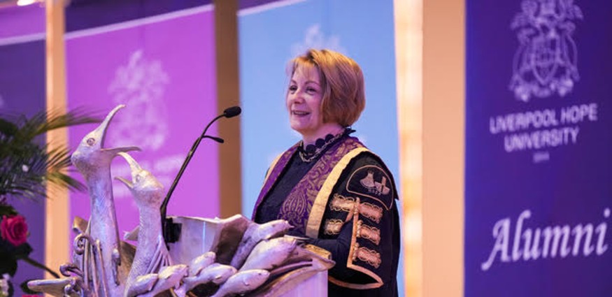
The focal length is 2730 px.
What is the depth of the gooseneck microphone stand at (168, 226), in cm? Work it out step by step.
Opposite edges: (234, 106), (165, 242)
Real span ≈ 38.3 cm
Span in the image = √((234 - 165)² + (242 - 106)²) = 153 px
Depth = focal length × real span / span in the image = 2730 × 38.3 / 153 = 683.4 cm
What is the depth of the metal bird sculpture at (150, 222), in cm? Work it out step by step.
Opposite edges: (120, 153), (131, 284)
Real span ≈ 32.7 cm
Span in the image = √((131 - 120)² + (284 - 153)²) = 131 px
Depth = focal length × real span / span in the image = 2730 × 32.7 / 131 = 681.5 cm
